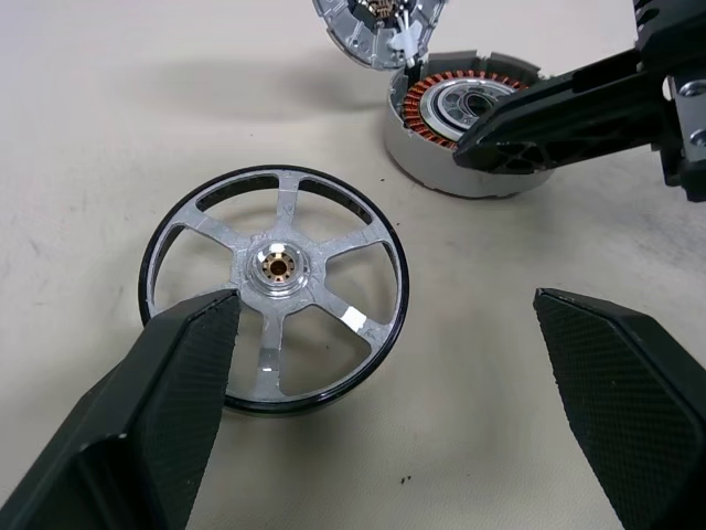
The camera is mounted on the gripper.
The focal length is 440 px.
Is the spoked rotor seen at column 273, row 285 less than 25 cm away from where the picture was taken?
Yes.
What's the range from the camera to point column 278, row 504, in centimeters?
11
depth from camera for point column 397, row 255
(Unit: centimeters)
14
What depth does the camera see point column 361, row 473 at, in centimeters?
12
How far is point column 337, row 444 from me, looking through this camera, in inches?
5
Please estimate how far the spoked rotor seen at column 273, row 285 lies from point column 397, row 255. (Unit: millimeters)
41
